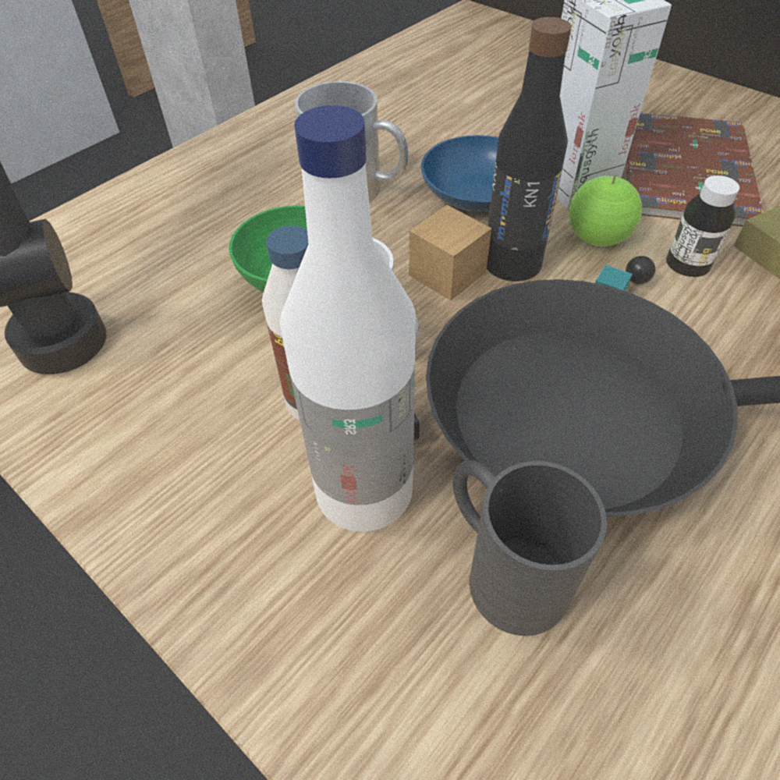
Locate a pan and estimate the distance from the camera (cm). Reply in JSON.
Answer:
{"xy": [588, 391], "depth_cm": 56.2}

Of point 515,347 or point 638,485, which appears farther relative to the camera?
point 515,347

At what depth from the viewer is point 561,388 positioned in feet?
1.853

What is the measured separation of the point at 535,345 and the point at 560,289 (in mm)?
55

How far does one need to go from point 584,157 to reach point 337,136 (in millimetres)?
492

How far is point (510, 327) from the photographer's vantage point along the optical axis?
0.599 m

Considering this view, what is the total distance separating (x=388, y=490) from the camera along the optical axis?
1.481 feet

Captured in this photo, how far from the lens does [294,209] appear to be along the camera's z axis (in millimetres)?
670

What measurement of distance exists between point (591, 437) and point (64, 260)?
18.49 inches

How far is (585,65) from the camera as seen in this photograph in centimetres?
62.6

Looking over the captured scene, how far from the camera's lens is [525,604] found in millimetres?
396

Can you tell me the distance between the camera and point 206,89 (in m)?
1.511

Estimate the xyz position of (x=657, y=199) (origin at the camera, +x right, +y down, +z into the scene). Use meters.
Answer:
(0.295, -0.211, 0.721)

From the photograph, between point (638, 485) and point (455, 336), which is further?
point (455, 336)

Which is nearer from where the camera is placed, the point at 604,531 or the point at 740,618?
the point at 604,531

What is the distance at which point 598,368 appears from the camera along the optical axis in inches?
22.76

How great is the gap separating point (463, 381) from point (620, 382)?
136 millimetres

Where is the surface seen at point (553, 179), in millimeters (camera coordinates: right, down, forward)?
(144, -186, 574)

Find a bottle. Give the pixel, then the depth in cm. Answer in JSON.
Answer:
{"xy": [530, 159], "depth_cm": 55.3}
